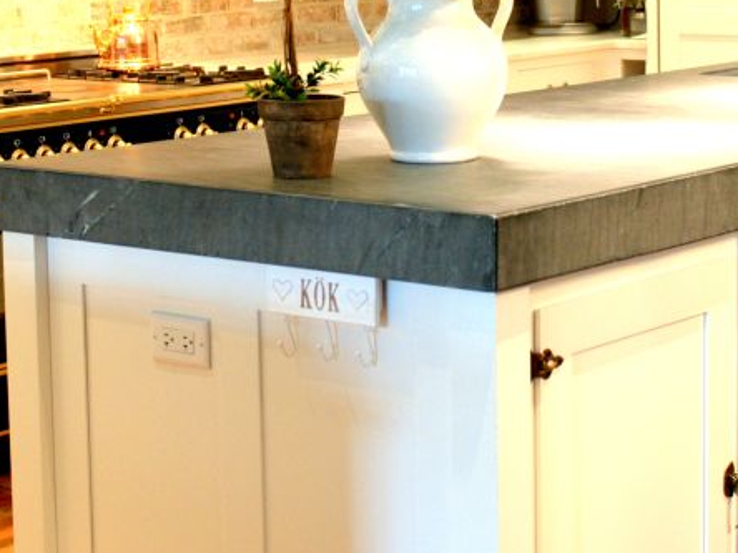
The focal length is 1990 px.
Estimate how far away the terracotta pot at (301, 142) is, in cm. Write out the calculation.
Opposite edges: (311, 93), (311, 180)
Actual span ≈ 12.3 cm
Apparent span = 180 - 93 = 87 px
Distance from the camera = focal length * actual span / apparent span = 1990 * 12.3 / 87 = 281.3 cm
